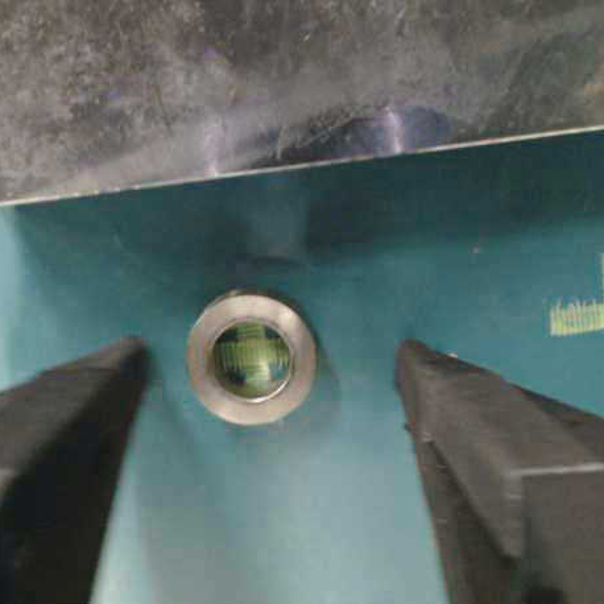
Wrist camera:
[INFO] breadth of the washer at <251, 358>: 2.4 centimeters
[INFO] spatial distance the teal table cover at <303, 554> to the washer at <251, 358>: 4.3 centimeters
